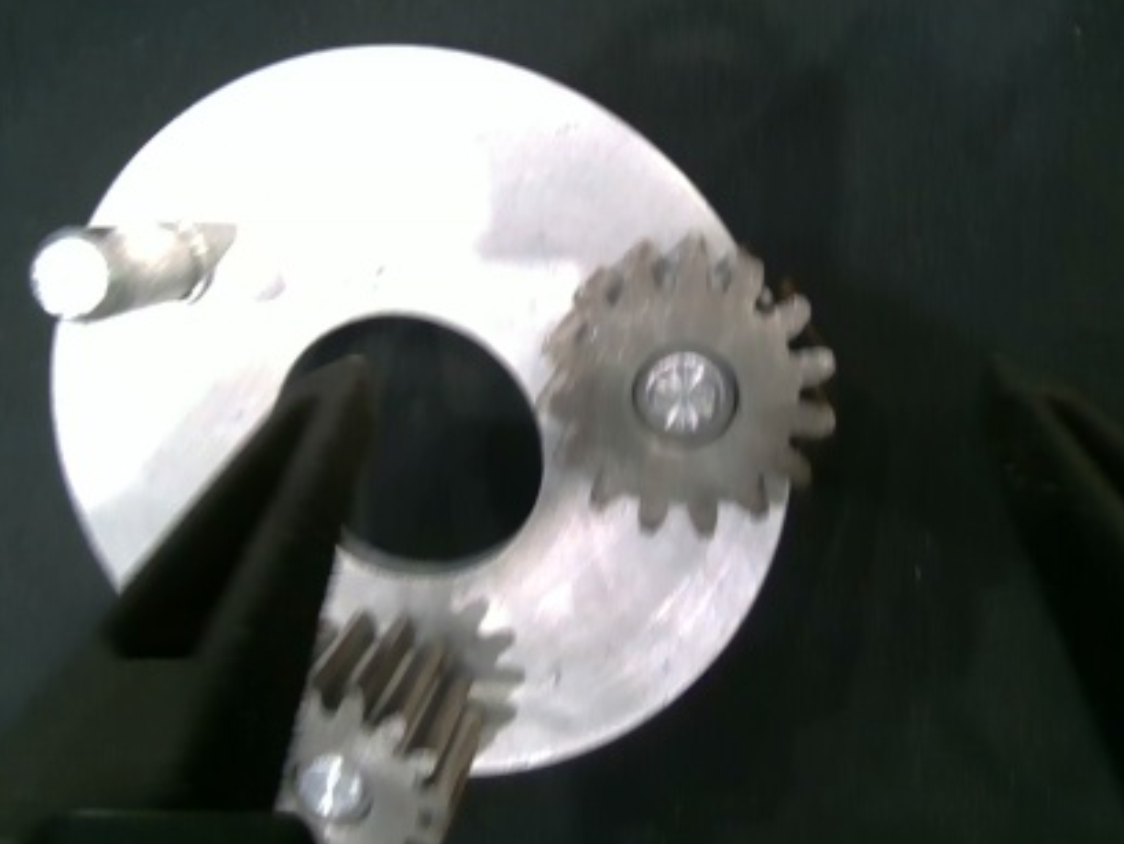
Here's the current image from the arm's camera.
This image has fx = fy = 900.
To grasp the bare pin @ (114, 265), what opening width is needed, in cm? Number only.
1.3
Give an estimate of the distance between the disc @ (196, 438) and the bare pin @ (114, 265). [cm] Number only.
4.3
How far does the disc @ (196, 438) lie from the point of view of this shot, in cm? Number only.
16.7
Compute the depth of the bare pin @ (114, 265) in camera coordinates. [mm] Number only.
133
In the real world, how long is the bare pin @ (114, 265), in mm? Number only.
30
